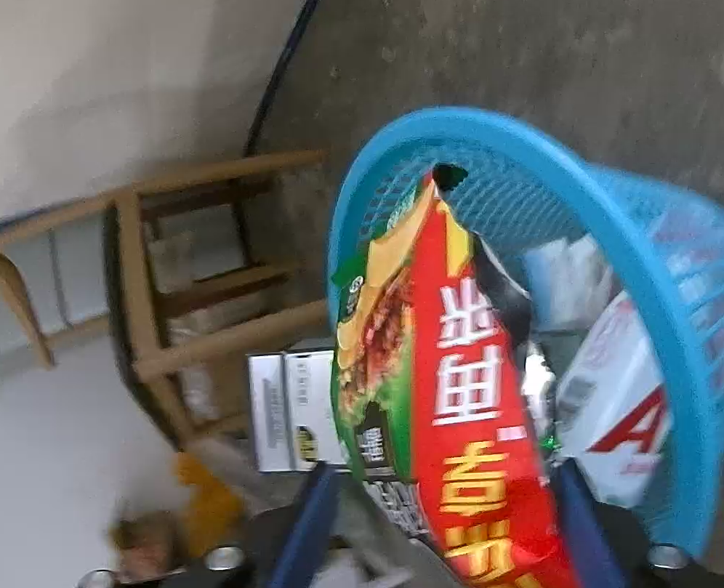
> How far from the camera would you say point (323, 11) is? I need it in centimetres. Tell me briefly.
75.2 centimeters.
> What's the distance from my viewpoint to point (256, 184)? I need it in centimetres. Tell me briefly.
126.1 centimeters or so.
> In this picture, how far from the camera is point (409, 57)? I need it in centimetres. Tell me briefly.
Approximately 54.8 centimeters.
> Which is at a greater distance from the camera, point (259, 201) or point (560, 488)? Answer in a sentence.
The farther one is point (259, 201).
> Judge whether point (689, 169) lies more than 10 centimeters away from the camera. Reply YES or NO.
YES
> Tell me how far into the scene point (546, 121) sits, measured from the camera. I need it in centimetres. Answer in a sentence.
It's roughly 37.9 centimeters from the lens.
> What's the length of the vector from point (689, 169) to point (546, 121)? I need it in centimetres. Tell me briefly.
About 15.3 centimeters.
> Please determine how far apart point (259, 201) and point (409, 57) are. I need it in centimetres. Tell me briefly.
Best guess: 88.4 centimeters.
